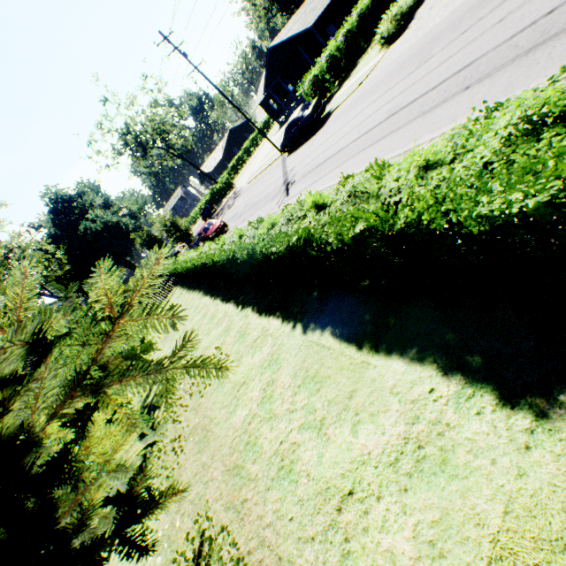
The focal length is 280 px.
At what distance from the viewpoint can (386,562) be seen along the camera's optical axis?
282cm

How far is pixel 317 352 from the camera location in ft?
18.1

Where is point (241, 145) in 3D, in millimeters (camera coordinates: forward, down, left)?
(66000, -32072, 9591)

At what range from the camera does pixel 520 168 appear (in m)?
2.17

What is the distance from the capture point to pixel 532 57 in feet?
18.7

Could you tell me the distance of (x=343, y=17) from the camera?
28.9 meters

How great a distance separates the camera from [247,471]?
16.8 ft

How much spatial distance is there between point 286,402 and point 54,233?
7457 centimetres

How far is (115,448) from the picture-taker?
2613mm

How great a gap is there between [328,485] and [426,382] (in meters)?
1.89

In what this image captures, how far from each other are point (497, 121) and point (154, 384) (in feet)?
12.9

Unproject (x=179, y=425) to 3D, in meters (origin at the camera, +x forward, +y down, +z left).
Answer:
(8.52, 4.30, 3.10)

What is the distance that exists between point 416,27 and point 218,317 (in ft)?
56.0

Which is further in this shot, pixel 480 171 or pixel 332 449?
pixel 332 449

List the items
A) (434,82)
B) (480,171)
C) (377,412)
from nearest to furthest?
(480,171) → (377,412) → (434,82)

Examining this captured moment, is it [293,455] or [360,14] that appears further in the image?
[360,14]

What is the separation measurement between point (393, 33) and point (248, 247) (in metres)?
17.9

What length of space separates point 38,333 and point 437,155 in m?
4.10

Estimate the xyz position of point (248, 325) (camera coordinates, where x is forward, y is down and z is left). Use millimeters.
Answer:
(8922, 1352, 1101)

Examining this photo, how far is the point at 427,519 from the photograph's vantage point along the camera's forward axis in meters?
2.77

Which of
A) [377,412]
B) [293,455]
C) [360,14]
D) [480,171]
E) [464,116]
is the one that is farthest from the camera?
[360,14]

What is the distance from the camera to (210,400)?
796cm

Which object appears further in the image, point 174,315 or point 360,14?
point 360,14
